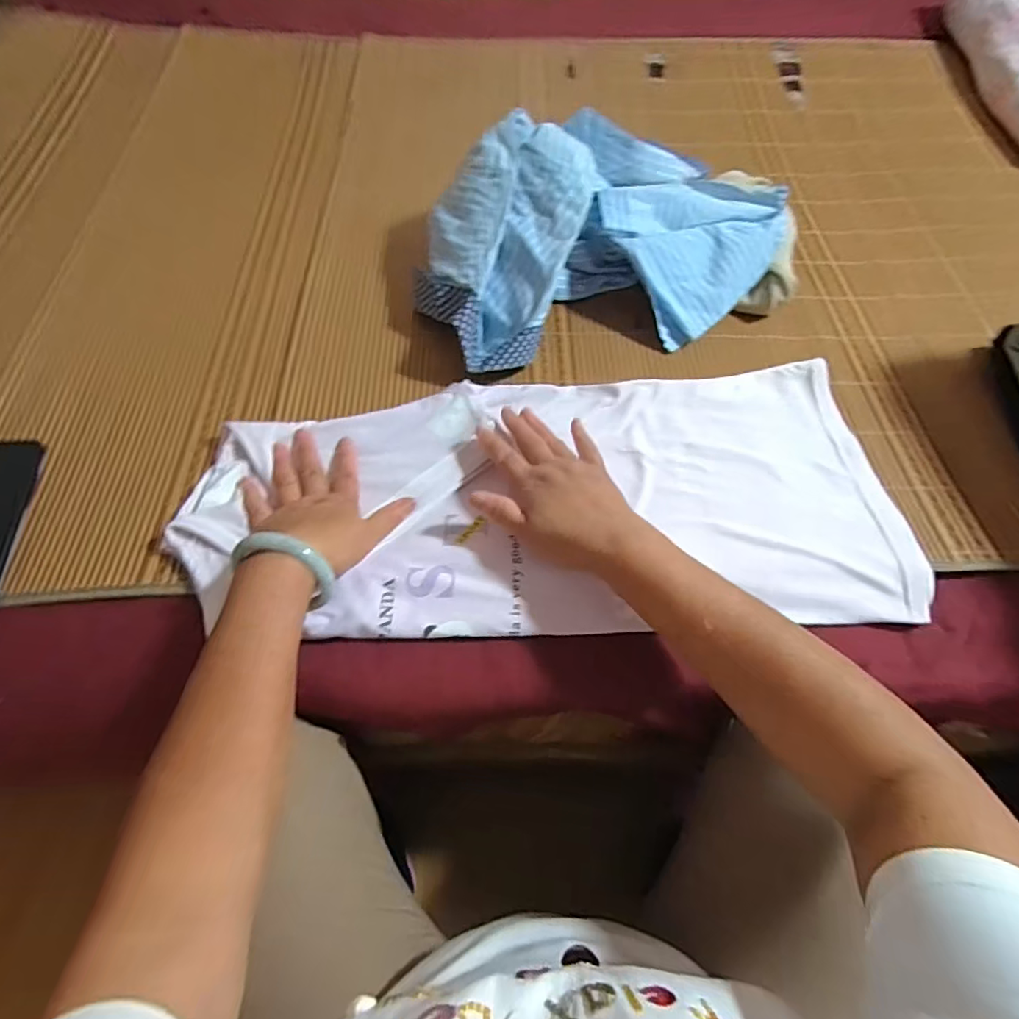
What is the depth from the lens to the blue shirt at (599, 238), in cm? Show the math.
Opposite edges: (427, 232), (791, 232)
Real span across the line of sight ≈ 39.4 cm
Span in pixels = 791 - 427 = 364 px
Focal length ≈ 550 px
Distance = focal length × real span / span in pixels = 550 × 39.4 / 364 = 59.5 cm
